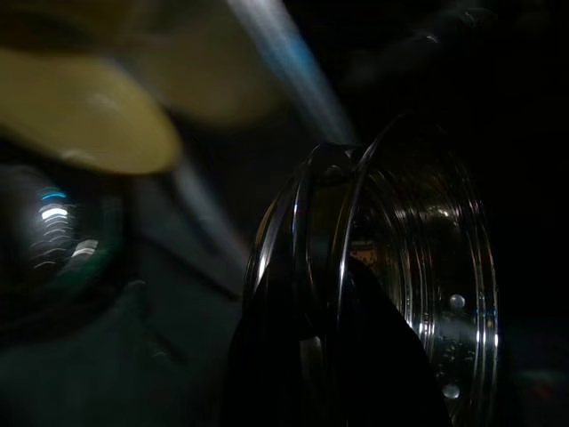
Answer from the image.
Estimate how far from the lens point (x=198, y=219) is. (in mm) 451 mm
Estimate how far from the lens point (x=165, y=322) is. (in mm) 380 mm
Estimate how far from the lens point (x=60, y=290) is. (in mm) 288 mm
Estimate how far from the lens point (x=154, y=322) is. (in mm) 371 mm
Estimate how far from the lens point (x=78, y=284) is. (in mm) 301 mm
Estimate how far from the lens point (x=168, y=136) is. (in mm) 392 mm
